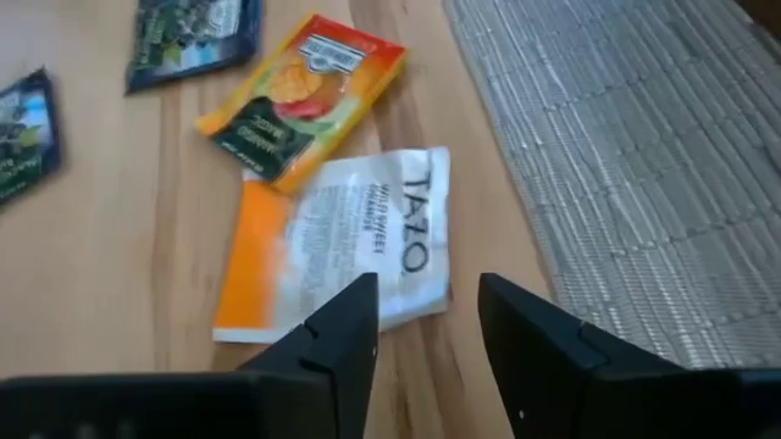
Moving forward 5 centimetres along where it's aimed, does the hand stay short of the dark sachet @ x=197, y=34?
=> Yes.
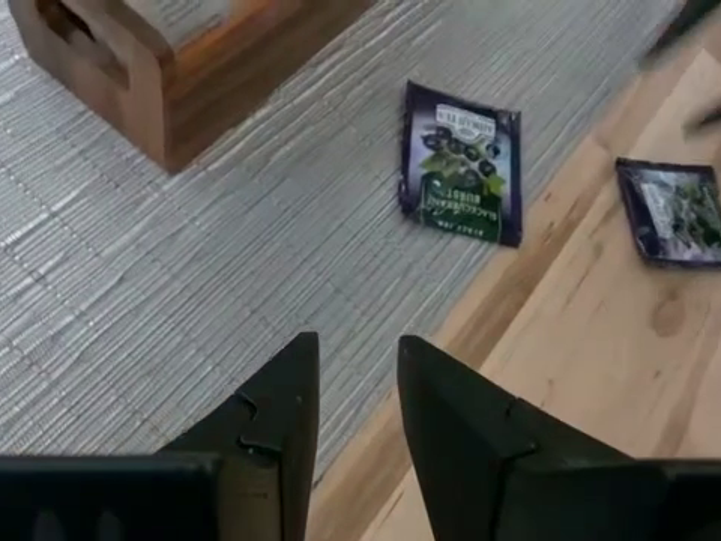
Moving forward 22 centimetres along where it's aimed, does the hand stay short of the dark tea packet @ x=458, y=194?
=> No.
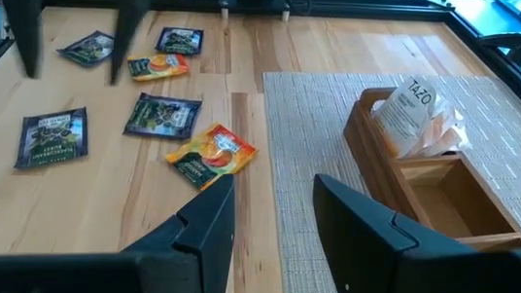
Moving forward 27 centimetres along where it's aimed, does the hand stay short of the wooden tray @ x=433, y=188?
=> No.
